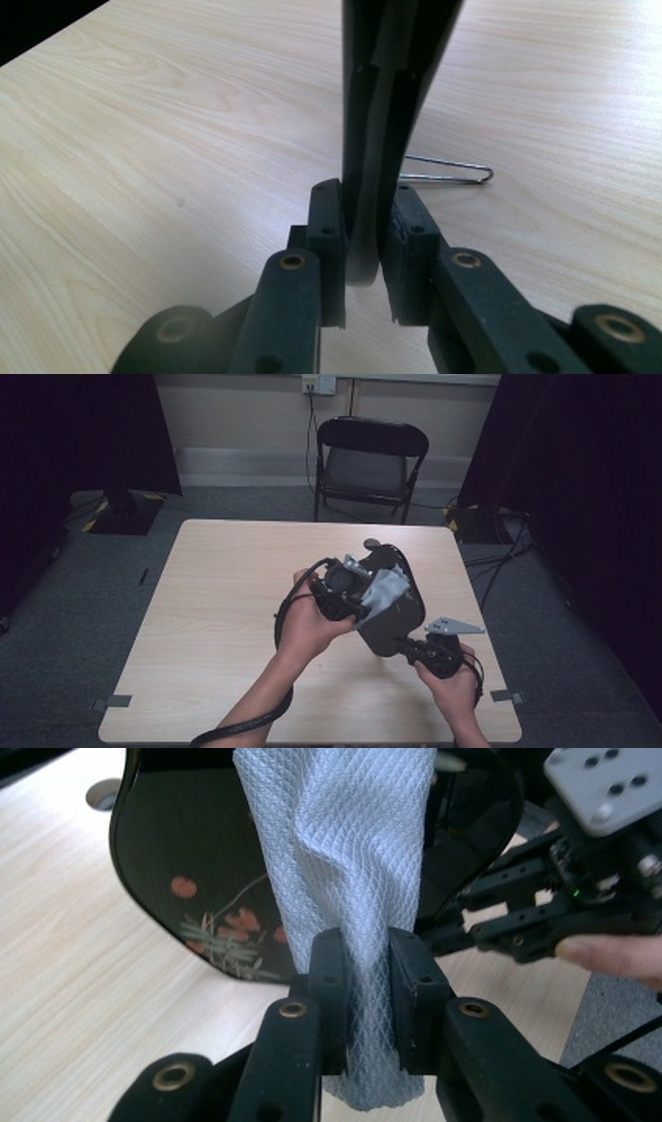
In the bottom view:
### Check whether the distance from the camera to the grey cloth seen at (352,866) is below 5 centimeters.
No.

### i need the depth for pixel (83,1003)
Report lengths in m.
0.276 meters.

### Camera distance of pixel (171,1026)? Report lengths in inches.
10.8 inches.

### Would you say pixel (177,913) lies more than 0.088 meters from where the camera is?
Yes.

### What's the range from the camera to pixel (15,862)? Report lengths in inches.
12.7 inches.

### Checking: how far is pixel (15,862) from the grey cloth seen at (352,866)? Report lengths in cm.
39.1 centimeters.

